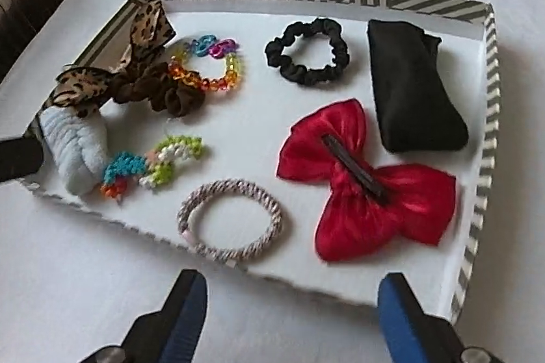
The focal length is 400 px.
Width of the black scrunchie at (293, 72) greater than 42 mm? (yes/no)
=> Yes.
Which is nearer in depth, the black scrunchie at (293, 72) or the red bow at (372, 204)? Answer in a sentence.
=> The red bow is closer.
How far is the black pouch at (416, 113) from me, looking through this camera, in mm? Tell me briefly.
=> 213 mm, roughly.
